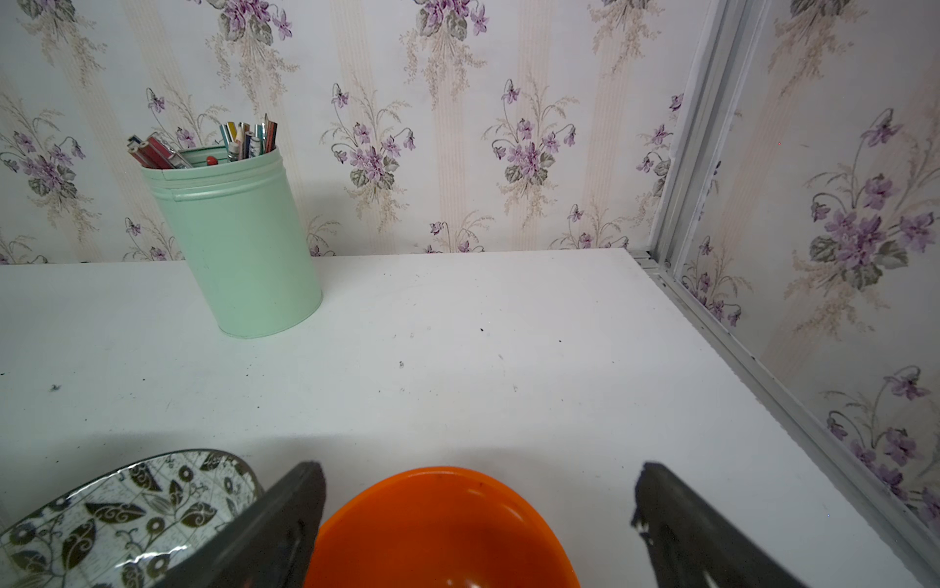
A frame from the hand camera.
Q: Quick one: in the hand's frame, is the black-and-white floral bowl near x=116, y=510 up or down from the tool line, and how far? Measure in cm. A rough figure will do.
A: Down 7 cm
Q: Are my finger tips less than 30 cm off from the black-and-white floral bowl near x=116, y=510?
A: Yes
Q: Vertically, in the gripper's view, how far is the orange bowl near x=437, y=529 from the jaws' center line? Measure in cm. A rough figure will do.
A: Down 8 cm
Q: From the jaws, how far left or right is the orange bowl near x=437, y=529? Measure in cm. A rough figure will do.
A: Left 2 cm
